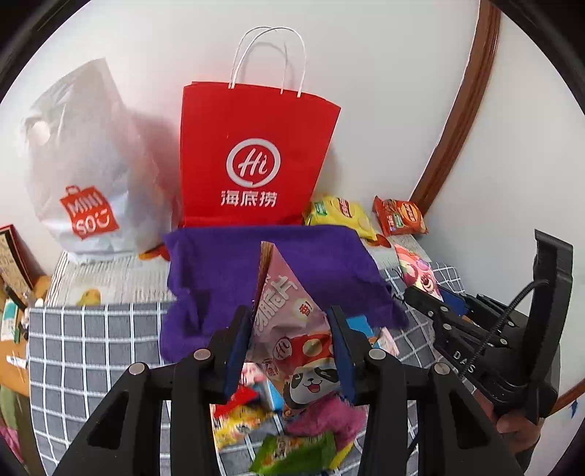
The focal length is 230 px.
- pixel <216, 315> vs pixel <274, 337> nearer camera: pixel <274, 337>
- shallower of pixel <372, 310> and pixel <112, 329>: pixel <112, 329>
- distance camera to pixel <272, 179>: 35.3 cm
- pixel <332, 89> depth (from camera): 35.7 cm
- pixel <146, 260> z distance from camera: 33.3 cm
